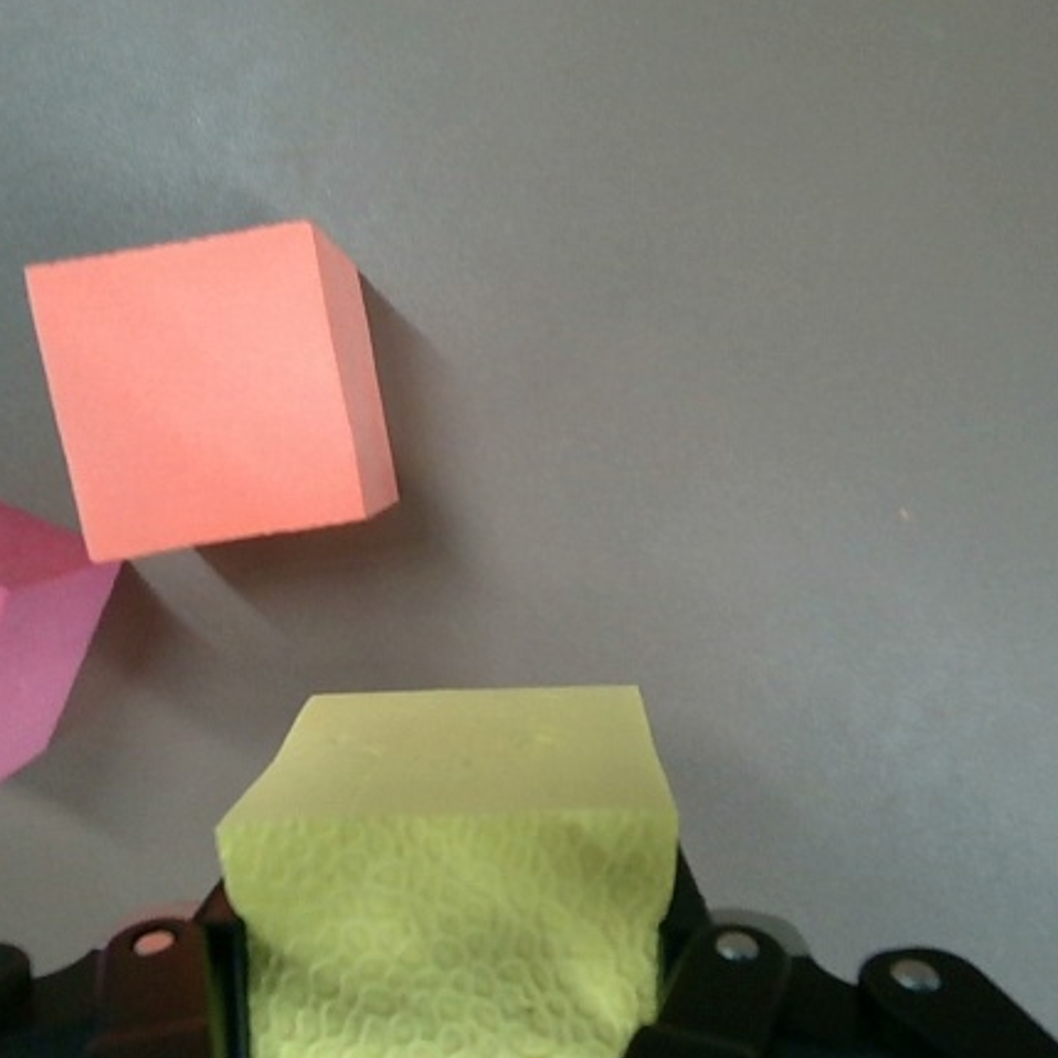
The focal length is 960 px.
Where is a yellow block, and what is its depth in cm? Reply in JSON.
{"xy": [447, 891], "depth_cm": 12.4}
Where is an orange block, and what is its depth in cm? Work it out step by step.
Position in the image: (213, 385)
Endpoints: (187, 241), (237, 537)
Apparent size = sqrt((237 - 187)^2 + (537 - 241)^2) = 300 px
Actual size ≈ 6.1 cm
Distance from the camera = focal length * actual size / apparent size = 960 * 6.1 / 300 = 19.5 cm
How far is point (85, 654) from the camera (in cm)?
26.0
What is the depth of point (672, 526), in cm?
25.9
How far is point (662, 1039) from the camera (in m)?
0.090
